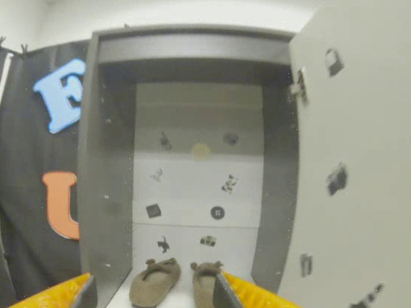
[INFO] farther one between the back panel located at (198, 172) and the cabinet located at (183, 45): The back panel
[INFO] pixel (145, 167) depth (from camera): 24.1 inches
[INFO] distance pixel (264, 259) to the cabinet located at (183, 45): 21.3 inches
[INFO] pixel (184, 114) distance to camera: 24.8 inches
